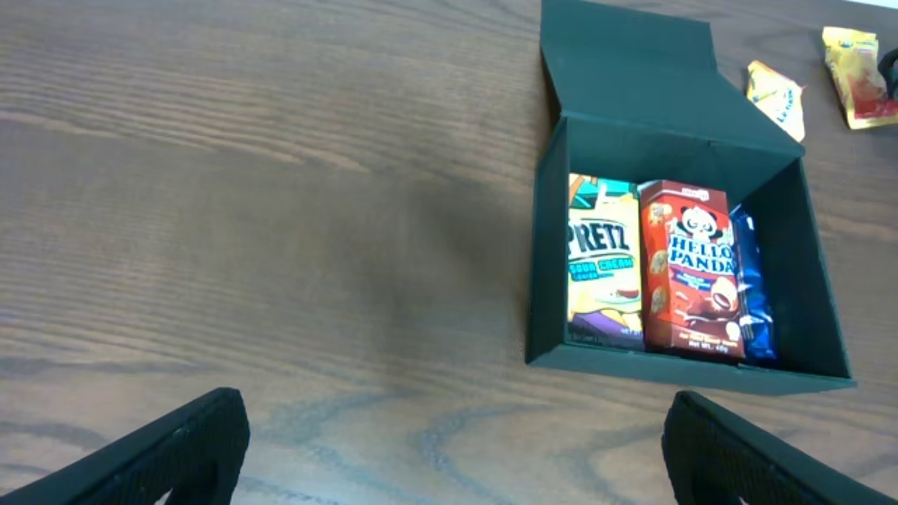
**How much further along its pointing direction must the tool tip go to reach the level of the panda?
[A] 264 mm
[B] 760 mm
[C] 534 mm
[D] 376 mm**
A

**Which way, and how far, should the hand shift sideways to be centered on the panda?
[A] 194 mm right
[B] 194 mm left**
A

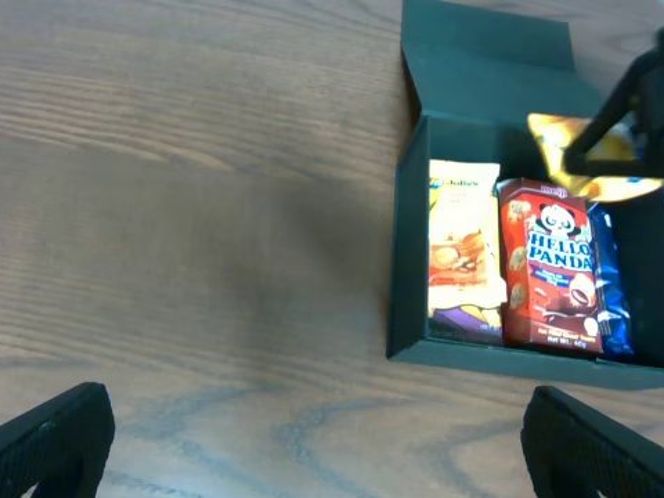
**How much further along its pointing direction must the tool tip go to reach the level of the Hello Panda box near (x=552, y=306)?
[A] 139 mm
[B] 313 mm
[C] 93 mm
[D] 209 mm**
D

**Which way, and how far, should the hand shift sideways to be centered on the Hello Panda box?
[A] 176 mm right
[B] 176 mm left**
A

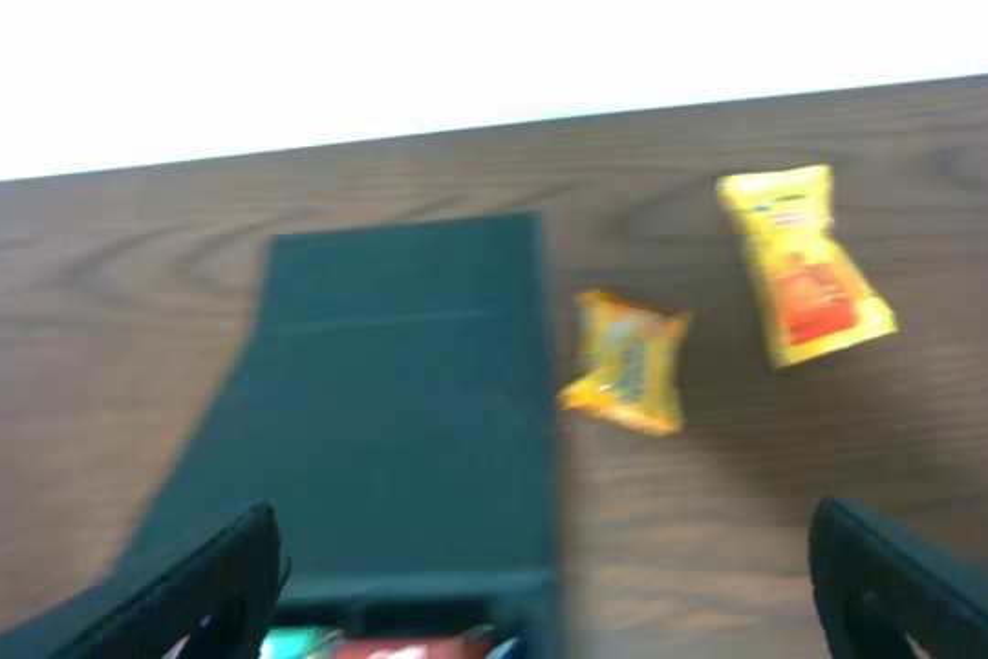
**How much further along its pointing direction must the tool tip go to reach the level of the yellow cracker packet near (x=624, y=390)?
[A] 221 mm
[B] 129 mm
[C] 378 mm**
A

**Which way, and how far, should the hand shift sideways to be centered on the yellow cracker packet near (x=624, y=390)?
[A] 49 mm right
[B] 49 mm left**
A

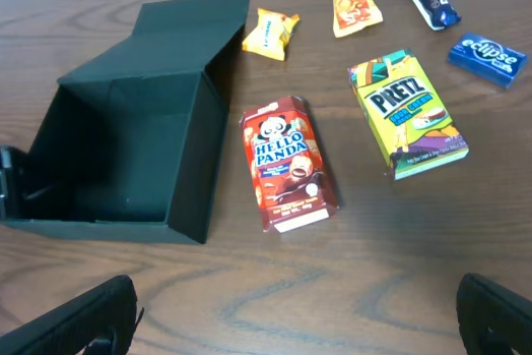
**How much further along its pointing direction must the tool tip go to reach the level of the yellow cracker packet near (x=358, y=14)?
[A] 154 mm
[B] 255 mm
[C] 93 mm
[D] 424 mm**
D

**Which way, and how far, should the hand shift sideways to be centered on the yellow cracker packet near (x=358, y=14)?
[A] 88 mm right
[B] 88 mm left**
A

